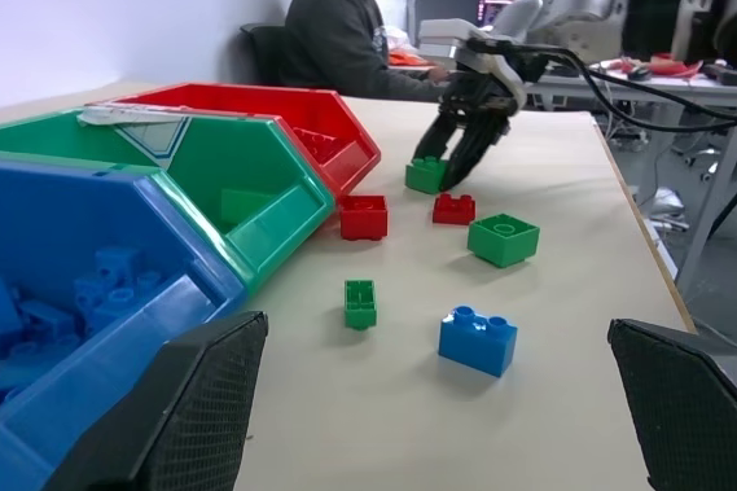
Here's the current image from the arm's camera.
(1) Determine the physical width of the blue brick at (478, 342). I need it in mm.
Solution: 24 millimetres.
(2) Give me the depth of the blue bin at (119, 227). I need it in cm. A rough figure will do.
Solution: 22 centimetres.
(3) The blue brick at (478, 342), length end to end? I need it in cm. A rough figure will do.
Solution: 4 centimetres.
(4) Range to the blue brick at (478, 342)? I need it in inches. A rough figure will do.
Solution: 9 inches.
